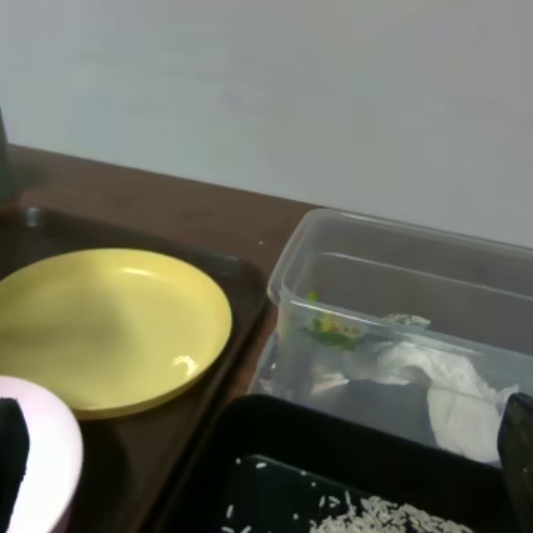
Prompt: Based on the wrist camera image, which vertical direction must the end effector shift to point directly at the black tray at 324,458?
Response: It has to go down to point at the black tray at 324,458.

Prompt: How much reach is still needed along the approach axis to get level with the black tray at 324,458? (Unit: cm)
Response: Still 13 cm.

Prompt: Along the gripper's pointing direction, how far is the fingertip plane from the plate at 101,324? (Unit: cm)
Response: I'd say 24 cm.

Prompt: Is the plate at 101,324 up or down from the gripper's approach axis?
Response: In the tool frame, pointing straight at the plate at 101,324 requires the gripper to move down.

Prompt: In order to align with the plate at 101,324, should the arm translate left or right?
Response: Left, no doubt.

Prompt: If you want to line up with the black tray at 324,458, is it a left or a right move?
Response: From what I can see, right.

